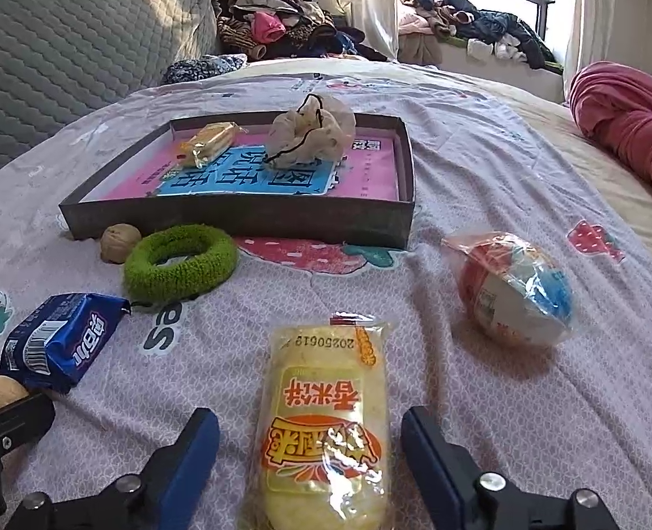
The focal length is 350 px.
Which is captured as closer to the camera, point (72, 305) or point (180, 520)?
point (180, 520)

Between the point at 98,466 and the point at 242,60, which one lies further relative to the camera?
the point at 242,60

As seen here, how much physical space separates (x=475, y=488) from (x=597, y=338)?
15.2cm

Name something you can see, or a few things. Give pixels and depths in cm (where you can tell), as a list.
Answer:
- red-and-blue wrapped ball [519,289]: 13.3 cm
- yellow rice-cake packet [324,437]: 9.1 cm
- grey headboard [4,85]

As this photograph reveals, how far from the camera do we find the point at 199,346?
15.3cm

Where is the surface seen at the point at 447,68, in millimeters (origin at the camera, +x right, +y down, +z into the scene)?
(929, -1550, 2263)

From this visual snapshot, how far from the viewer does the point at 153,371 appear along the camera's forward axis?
13.9cm

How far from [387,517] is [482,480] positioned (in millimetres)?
30

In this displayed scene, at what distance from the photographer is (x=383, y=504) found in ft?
0.26

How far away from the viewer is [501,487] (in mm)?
62

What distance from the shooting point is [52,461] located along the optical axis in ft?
0.31

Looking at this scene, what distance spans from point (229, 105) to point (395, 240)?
17.89 inches

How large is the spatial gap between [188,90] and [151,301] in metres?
0.78

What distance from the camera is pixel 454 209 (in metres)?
0.27

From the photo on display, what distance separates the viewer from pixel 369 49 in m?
1.87

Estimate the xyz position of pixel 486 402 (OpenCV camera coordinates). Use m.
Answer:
(0.069, 0.055, 0.128)

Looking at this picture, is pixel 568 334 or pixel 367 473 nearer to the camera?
pixel 367 473

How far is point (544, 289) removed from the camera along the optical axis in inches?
5.18
